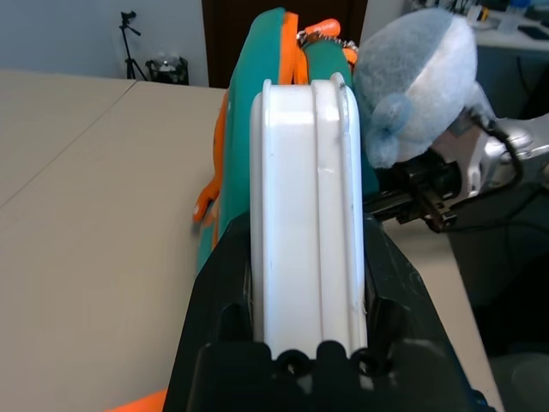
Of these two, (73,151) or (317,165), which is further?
(73,151)

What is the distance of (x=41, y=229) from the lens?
0.41 m

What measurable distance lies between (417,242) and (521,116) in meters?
2.31

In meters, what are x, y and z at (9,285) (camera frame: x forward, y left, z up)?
(0.345, 0.274, -0.080)

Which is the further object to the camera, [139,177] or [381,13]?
[381,13]

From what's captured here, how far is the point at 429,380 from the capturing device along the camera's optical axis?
5.9 cm

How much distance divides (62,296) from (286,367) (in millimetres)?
358

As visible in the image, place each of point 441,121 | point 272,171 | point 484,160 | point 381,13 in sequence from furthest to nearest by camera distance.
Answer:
point 381,13 → point 484,160 → point 441,121 → point 272,171

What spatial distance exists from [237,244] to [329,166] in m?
0.03

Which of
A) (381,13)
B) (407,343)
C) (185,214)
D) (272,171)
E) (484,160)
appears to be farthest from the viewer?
(381,13)

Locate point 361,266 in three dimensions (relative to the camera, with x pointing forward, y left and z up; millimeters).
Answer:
(88, -22, -15)

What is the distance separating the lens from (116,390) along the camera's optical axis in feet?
0.92

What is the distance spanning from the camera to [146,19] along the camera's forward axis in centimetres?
206.1

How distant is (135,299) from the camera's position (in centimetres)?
34.7

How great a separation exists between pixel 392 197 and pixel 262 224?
0.725 ft

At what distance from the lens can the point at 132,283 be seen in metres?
0.36

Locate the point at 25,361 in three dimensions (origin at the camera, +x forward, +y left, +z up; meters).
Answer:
(0.291, 0.218, -0.134)

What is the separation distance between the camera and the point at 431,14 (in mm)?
183

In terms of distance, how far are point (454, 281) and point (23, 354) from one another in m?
0.44

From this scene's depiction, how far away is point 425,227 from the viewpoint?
0.46m

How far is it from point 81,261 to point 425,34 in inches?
15.28

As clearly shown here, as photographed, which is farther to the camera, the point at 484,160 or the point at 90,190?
the point at 90,190

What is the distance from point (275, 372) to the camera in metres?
0.06
